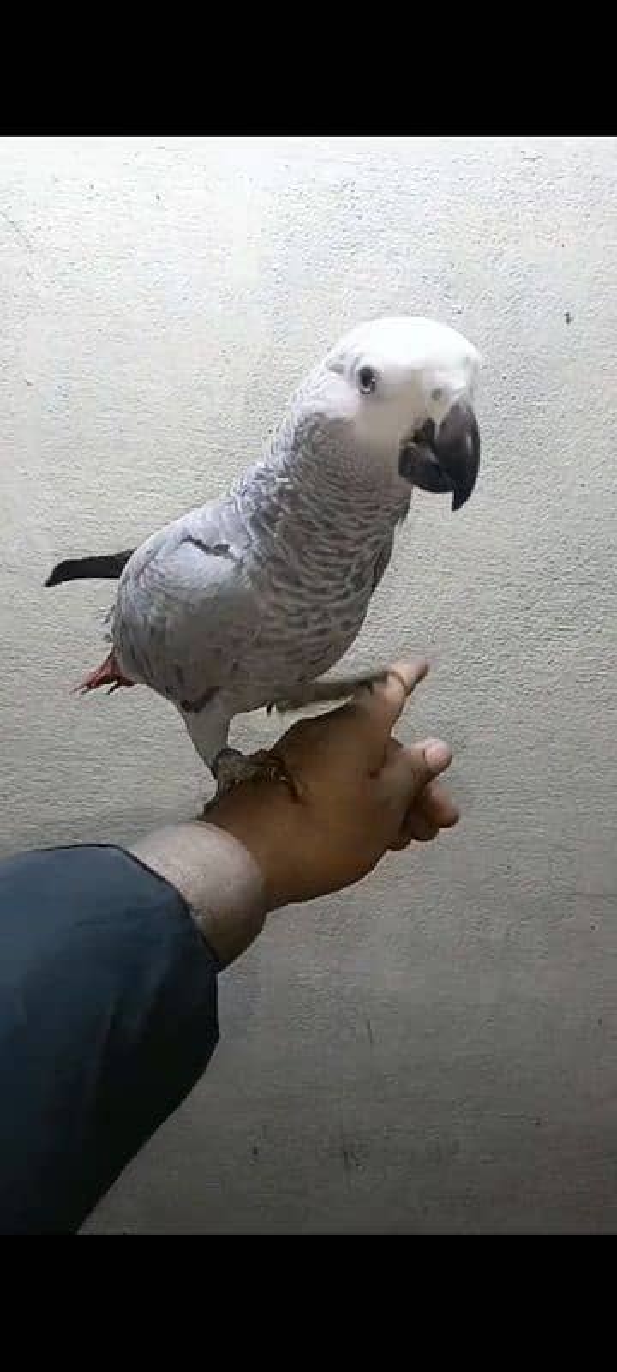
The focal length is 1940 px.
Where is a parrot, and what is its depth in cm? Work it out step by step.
Location: (292, 542)
Edge pixels: (168, 700), (460, 333)
Apparent span = sqrt((460 - 168)**2 + (700 - 333)**2) = 469 px
True span ~ 23.0 cm
Depth = focal length * true span / apparent span = 1940 * 23.0 / 469 = 95.1 cm
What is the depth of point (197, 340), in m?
1.125
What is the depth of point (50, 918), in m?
0.856
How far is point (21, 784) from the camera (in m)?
1.174
